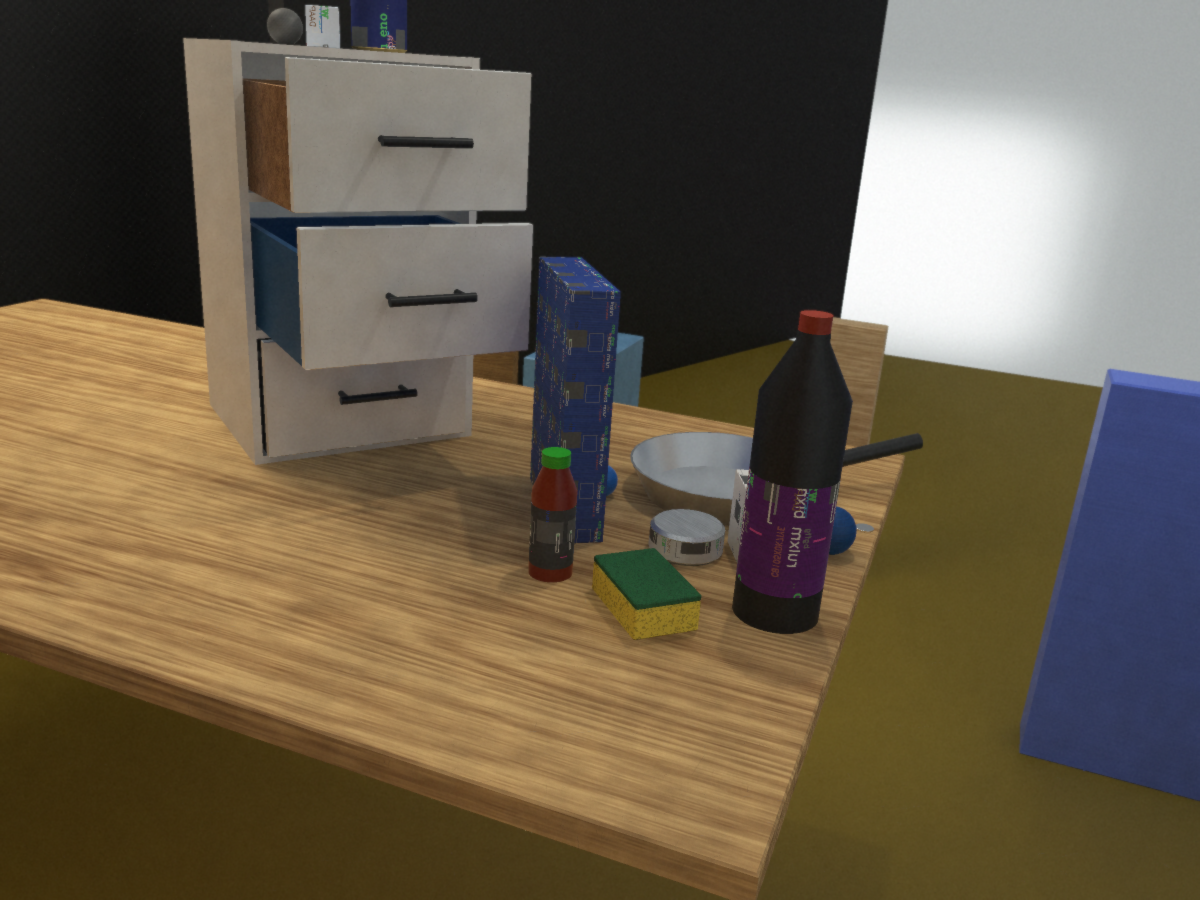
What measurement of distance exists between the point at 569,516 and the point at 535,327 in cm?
317.7

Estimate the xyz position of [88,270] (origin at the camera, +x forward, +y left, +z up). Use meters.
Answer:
(2.808, 1.411, 0.495)

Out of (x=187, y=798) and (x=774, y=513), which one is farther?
(x=187, y=798)

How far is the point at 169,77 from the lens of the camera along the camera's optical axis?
111.14 inches

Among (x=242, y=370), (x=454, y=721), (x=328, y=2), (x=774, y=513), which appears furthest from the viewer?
(x=328, y=2)

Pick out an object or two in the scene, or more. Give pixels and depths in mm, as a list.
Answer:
- box (322,26): 1225 mm
- can (687,537): 1117 mm

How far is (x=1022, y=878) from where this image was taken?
6.112 feet

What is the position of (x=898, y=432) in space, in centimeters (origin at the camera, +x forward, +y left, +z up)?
(426.5, -125.1, 7.3)

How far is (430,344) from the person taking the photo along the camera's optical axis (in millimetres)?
1187

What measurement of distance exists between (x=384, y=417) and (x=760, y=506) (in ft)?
2.019

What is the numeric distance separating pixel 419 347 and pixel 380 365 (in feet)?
0.639

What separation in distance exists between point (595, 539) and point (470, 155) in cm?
46.0

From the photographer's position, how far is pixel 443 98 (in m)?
1.119

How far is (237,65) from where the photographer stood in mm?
1157

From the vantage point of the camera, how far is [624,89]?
4165 mm

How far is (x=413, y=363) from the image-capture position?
54.37 inches

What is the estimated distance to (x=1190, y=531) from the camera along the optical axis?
1951 mm

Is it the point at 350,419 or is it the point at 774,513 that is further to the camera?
the point at 350,419
